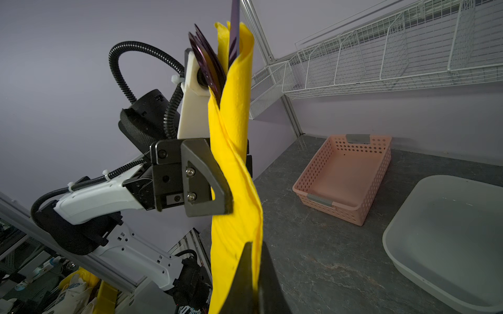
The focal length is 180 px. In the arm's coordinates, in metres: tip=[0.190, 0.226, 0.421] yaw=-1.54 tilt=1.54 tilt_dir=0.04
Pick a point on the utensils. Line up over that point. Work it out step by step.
Utensils: pixel (207, 62)
Where the gripper would land: (252, 251)
Gap right in the image ≈ 0.009 m (as if seen from straight overhead; perspective puts the point's pixel left of the landing spot)
Gap up in the image ≈ 0.082 m
Image right, in the arm's axes = (cos(yaw), sin(yaw)) = (cos(-1.54), sin(-1.54)) = (0.031, -1.000)
Image up, in the arm's axes = (-sin(yaw), cos(yaw)) = (1.000, 0.031)
Move = gap right × image right + gap up × image up = 0.009 × (0.031, -1.000) + 0.082 × (1.000, 0.031) = (0.082, -0.006) m
New position = tip + move = (0.190, 0.226) + (0.082, -0.006) = (0.272, 0.220) m
Distance to move = √(0.082² + (-0.006)²) = 0.082 m
Already lined up (within 0.02 m)? 0.082 ≥ 0.02, so no
